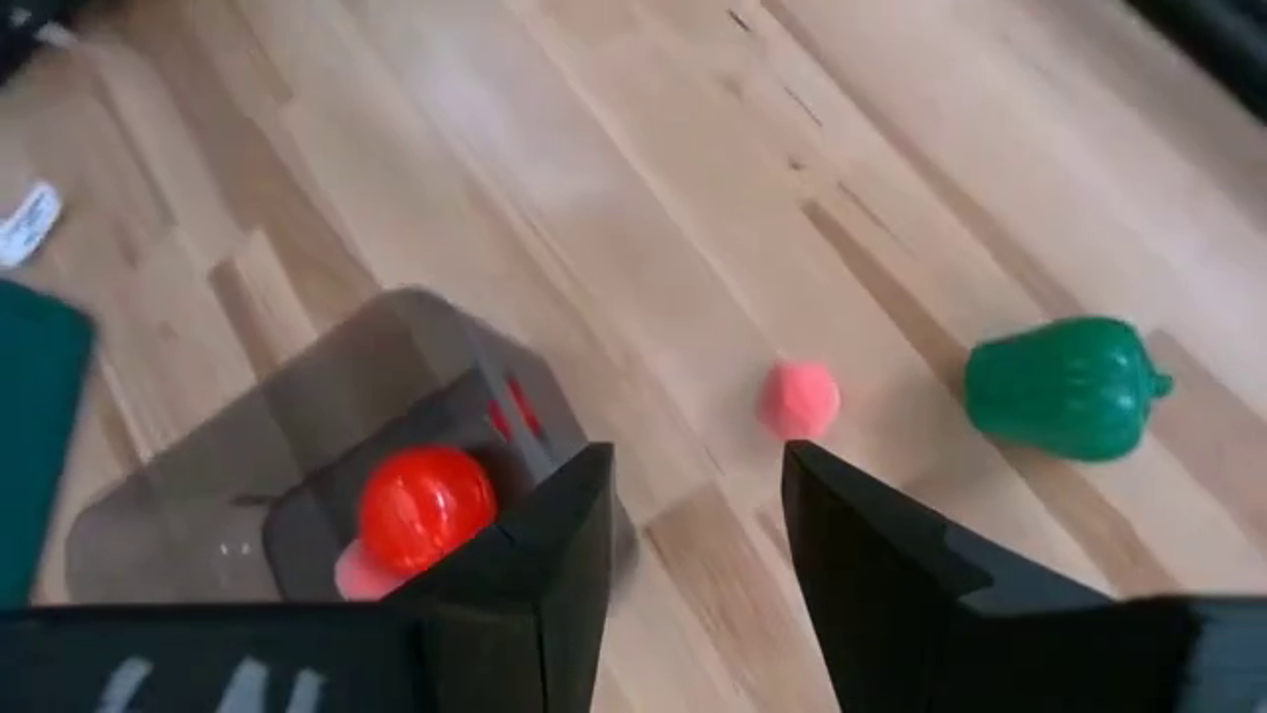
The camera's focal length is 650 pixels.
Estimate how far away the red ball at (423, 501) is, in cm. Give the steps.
Real size ≈ 5.4 cm
Opposite edges: (364, 542), (479, 465)
Size in pixels = √((479 - 364)² + (542 - 465)²) = 138 px
Depth = focal length · real size / size in pixels = 650 · 5.4 / 138 = 25.4 cm
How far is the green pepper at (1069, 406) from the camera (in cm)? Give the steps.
Real size ≈ 4.5 cm
Opposite edges: (1069, 319), (1069, 458)
Size in pixels = 458 - 319 = 139 px
Depth = focal length · real size / size in pixels = 650 · 4.5 / 139 = 21.0 cm
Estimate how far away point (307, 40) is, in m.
0.355
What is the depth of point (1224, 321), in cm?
22.2
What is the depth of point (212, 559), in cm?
29.7
